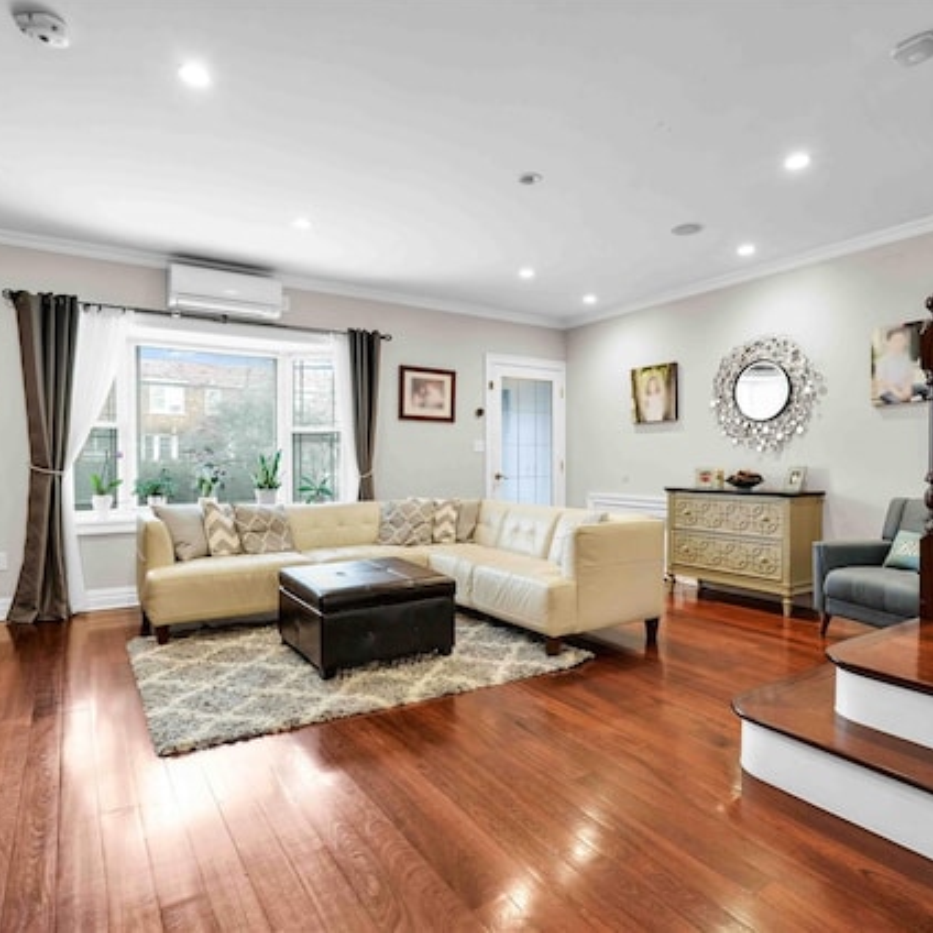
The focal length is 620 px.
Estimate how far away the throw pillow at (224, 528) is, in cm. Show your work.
Edges: (212, 500), (224, 556)
Physical size ≈ 39.6 cm
Apparent size = √((224 - 212)² + (556 - 500)²) = 57 px
Distance from the camera = focal length · physical size / apparent size = 620 · 39.6 / 57 = 430.7 cm
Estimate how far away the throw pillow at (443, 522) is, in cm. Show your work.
Edges: (446, 500), (443, 544)
Physical size ≈ 35.6 cm
Apparent size = √((446 - 443)² + (544 - 500)²) = 44 px
Distance from the camera = focal length · physical size / apparent size = 620 · 35.6 / 44 = 501.6 cm
